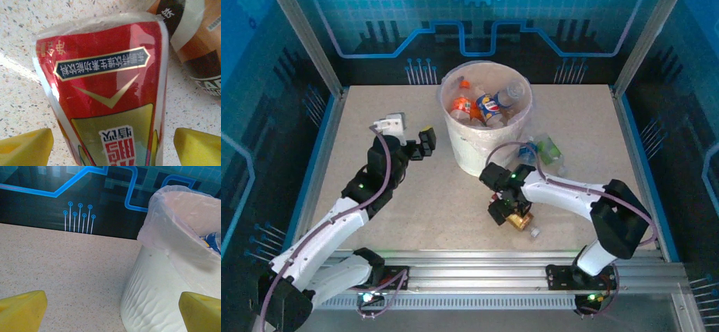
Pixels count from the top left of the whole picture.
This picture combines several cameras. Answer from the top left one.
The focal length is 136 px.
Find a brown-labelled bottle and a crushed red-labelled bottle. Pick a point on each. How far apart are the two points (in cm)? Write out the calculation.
Brown-labelled bottle: pixel (197, 48), depth: about 8.6 cm
Crushed red-labelled bottle: pixel (107, 86), depth: about 5.7 cm
Gap across the image: about 6.2 cm
Depth gap = 8.6 - 5.7 = 2.9 cm
Straight-line distance = sqrt(gap across the image^2 + depth gap^2) = sqrt(6.2^2 + 2.9^2) = 6.8 cm
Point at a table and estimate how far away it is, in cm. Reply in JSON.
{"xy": [20, 51], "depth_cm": 10.7}
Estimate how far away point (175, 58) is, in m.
0.126
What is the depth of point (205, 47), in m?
0.083
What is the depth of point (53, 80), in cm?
5.5
